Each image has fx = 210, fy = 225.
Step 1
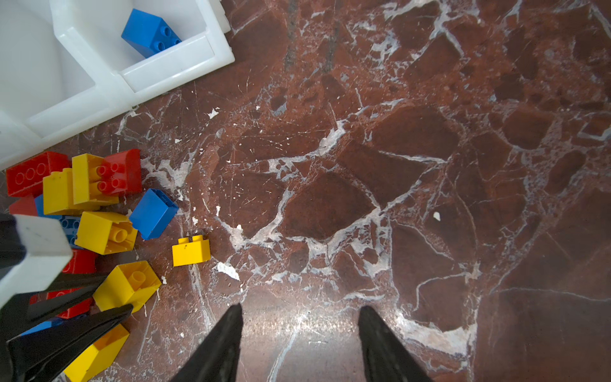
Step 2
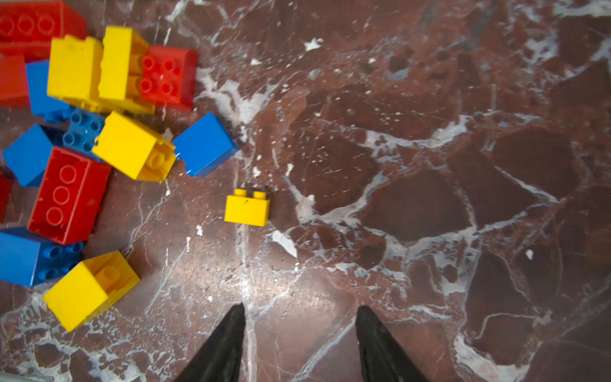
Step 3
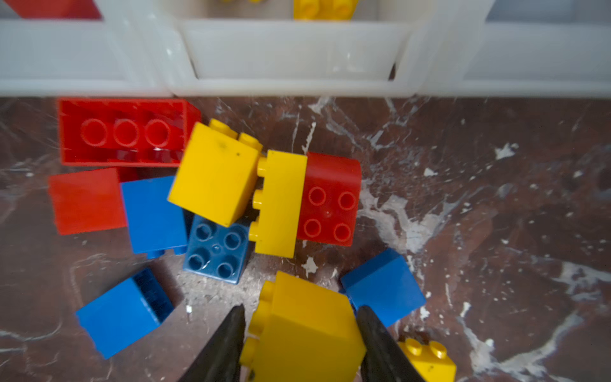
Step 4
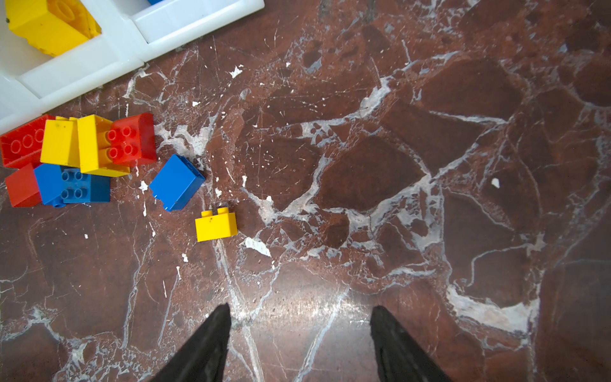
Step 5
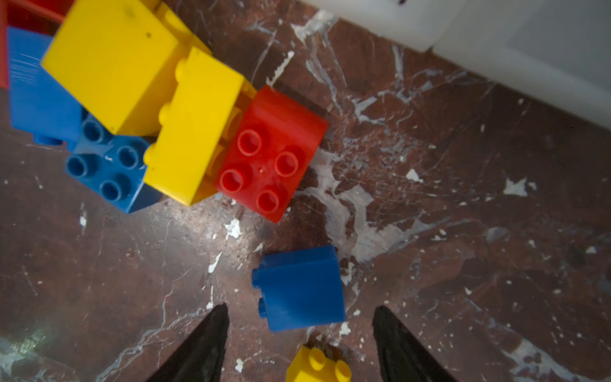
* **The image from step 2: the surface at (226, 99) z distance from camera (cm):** 18.4
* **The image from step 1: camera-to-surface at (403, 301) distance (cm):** 18.8
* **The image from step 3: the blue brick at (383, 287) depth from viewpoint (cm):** 12.6
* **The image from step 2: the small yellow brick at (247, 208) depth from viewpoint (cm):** 16.8
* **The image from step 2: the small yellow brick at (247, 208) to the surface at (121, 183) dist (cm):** 11.9
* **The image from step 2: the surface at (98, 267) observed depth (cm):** 16.7
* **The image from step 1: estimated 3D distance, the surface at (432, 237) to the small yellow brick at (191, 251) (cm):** 22.4
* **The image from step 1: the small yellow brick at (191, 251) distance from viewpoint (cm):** 21.0
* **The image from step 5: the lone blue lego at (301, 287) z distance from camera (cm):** 10.1
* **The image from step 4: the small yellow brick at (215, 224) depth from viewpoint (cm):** 18.9
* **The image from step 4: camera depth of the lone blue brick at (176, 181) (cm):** 19.7
